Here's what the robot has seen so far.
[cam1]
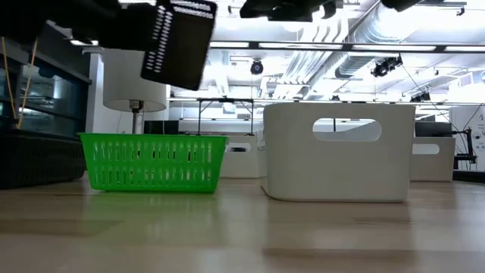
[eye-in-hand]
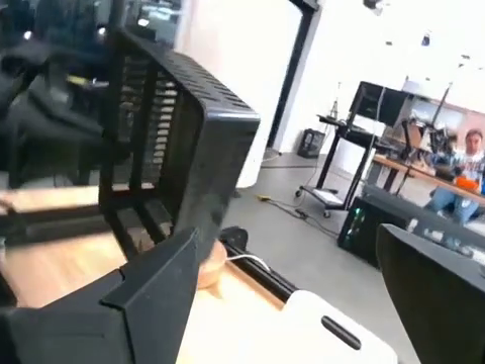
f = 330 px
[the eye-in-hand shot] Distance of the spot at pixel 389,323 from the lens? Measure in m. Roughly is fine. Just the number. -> 2.0
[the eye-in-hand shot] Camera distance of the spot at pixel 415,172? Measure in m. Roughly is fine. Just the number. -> 2.4
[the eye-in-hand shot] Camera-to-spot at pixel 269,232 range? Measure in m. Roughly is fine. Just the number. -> 2.6
